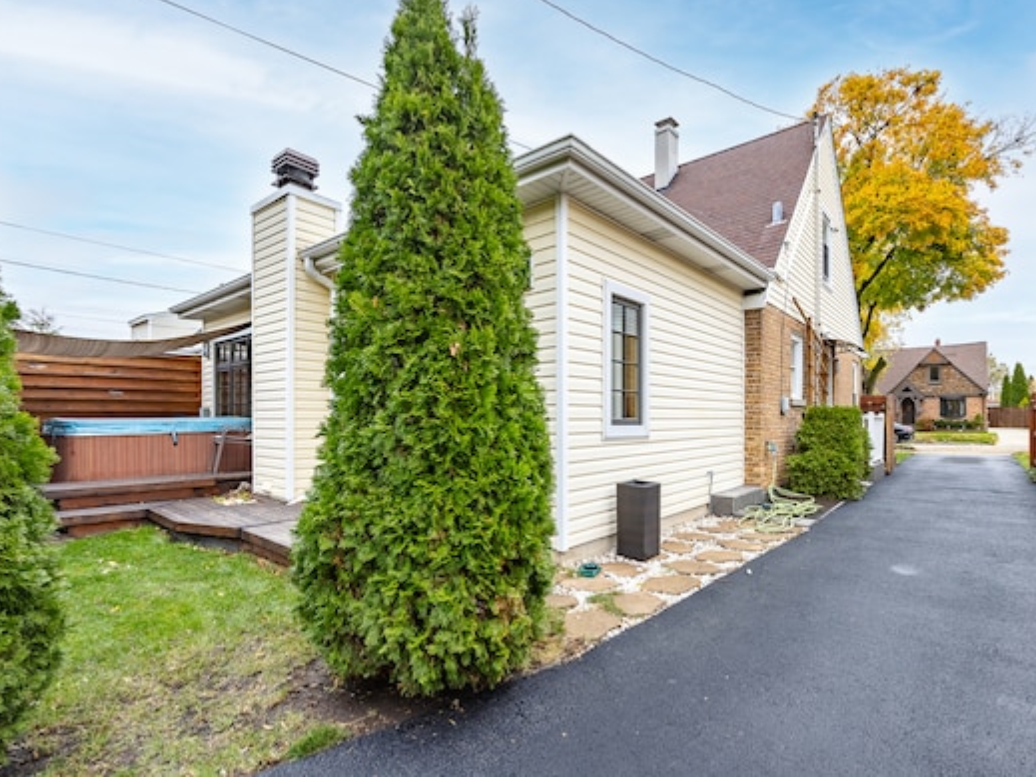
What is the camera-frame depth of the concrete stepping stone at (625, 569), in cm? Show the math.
Edge pixels: (602, 568), (642, 569)
Real size across the view ≈ 36.7 cm
Size in the image = √((642 − 602)² + (569 − 568)²) = 40 px
Focal length ≈ 580 px
Depth = focal length × real size / size in the image = 580 × 36.7 / 40 = 532.1 cm
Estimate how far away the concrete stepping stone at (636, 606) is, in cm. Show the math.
Edge pixels: (614, 602), (664, 602)
Real size across the view ≈ 38.3 cm
Size in the image = 664 − 614 = 50 px
Depth = focal length × real size / size in the image = 580 × 38.3 / 50 = 444.3 cm
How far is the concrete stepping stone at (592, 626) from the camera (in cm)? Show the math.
Edge pixels: (563, 627), (621, 621)
Real size across the view ≈ 39.3 cm
Size in the image = √((621 − 563)² + (627 − 621)²) = 58 px
Depth = focal length × real size / size in the image = 580 × 39.3 / 58 = 393.0 cm
